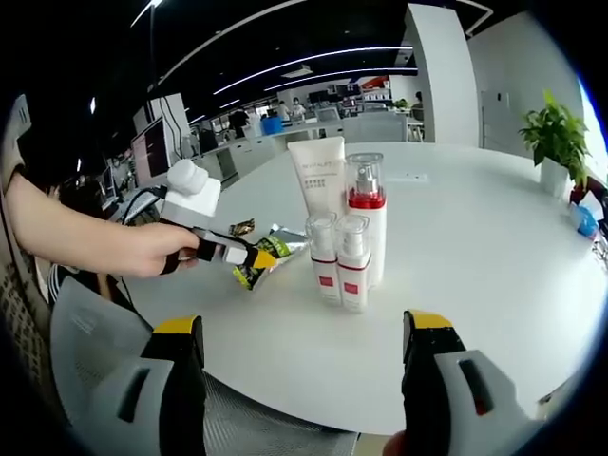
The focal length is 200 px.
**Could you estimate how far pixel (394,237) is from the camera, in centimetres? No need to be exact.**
About 32 cm.

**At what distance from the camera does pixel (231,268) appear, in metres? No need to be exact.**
Depth: 0.34 m.

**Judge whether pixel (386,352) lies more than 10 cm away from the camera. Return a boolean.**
true

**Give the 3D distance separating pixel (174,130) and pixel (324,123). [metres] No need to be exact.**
I'd say 3.00 m.

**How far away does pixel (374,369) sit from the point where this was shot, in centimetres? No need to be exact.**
It's roughly 15 cm from the lens.

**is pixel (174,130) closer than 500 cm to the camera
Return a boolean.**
true

